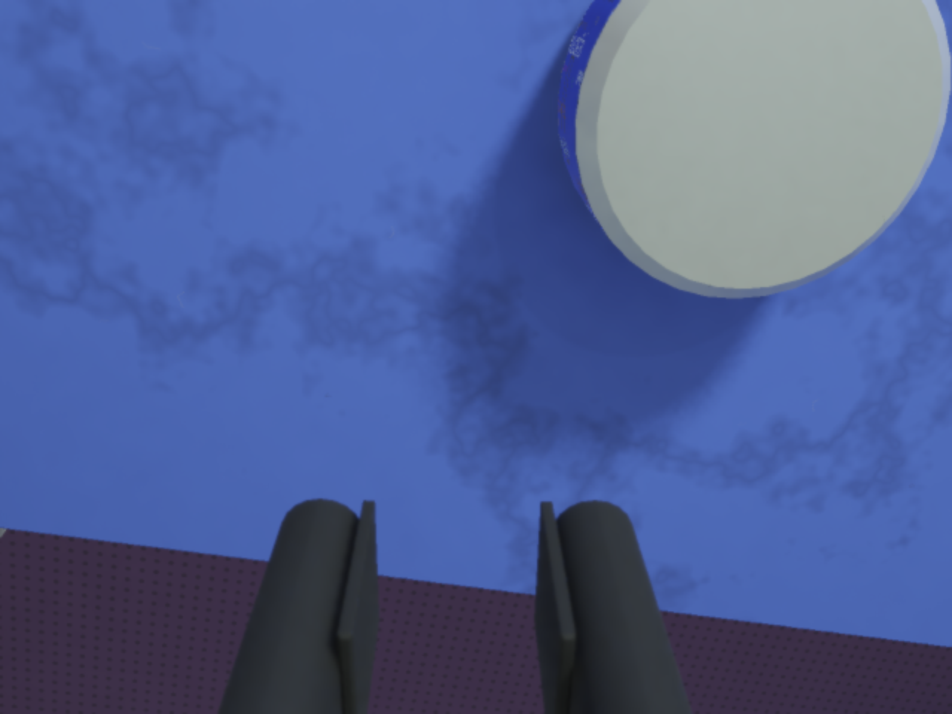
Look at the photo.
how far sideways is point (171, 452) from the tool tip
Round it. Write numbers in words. Three inches left
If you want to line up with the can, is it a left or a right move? Right
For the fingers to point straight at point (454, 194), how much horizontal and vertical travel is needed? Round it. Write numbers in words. Zero inches left and one inch up
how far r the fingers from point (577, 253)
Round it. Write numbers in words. Five inches
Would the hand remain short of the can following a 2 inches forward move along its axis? Yes
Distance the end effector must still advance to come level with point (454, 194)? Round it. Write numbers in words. Five inches
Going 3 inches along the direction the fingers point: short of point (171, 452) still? Yes
